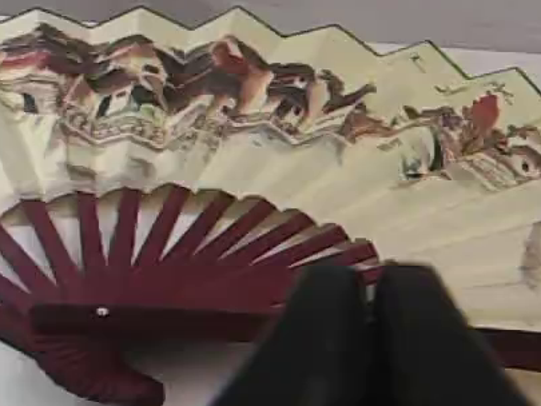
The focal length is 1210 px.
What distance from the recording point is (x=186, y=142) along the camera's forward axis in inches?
22.21

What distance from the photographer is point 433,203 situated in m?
0.519

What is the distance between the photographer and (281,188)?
53.0 centimetres

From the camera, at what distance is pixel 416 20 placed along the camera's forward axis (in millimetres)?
1199

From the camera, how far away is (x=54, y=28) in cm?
66.8

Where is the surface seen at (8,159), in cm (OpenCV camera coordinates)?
(-11.6, -2.0, 55.0)

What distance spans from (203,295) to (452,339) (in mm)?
361

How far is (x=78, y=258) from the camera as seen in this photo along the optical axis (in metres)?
0.487

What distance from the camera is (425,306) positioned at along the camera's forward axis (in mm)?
105

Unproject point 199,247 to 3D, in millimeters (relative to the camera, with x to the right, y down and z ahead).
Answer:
(-28, 17, 487)

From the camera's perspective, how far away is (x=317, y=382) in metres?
0.091

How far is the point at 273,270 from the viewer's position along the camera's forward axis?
47.0 centimetres

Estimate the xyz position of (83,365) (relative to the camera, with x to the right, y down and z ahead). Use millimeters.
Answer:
(-62, 53, 420)
